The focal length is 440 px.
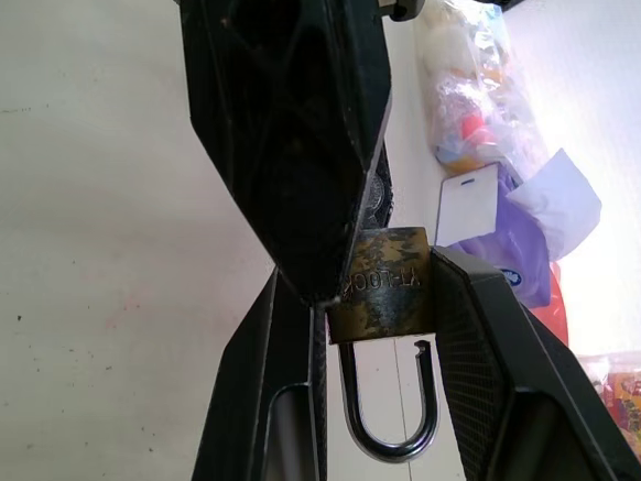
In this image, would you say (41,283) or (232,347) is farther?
(41,283)

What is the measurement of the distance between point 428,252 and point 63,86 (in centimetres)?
14.5

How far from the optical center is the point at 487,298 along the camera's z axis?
7.0 cm

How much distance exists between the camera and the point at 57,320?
0.440 ft

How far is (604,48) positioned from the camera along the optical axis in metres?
0.632

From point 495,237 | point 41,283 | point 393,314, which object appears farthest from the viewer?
point 495,237

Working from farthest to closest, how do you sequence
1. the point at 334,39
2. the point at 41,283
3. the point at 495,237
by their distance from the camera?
1. the point at 495,237
2. the point at 41,283
3. the point at 334,39

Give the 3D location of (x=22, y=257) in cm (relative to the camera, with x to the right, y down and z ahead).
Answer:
(-9.2, 0.5, 13.2)

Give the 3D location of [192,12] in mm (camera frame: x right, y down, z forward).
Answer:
(-18, -32, 60)

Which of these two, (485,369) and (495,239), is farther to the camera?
(495,239)

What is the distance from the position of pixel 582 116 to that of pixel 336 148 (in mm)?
707

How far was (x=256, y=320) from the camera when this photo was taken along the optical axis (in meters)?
0.069

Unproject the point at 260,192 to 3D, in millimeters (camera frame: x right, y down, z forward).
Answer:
(-8, -7, 60)

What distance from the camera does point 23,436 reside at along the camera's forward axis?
121mm

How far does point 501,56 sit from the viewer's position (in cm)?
47.2

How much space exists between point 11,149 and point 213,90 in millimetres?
115

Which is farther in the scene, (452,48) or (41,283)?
(452,48)

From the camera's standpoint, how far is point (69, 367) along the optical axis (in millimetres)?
133

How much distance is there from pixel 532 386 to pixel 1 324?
0.138 meters

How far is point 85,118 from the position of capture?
157mm

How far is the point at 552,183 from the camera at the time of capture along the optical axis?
1.213ft

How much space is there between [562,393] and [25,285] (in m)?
0.142

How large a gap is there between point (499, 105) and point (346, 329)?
42.4cm
